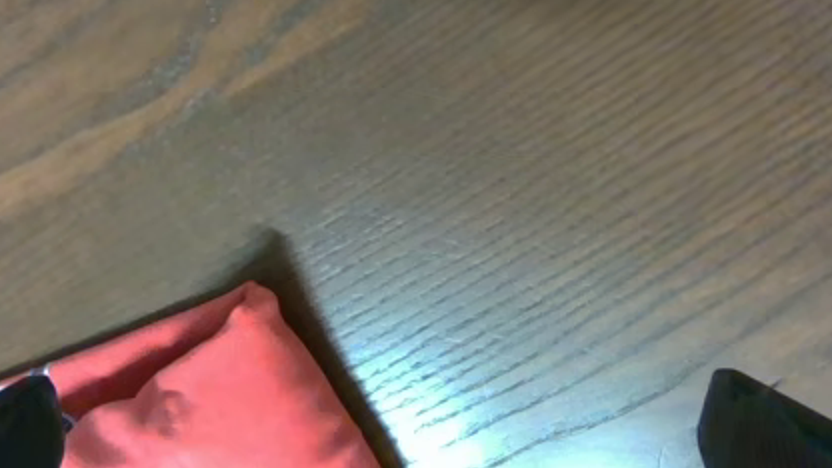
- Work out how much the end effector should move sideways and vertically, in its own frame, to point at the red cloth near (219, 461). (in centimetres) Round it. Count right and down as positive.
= [-6, 12]
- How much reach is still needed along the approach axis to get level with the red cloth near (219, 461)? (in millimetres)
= 102
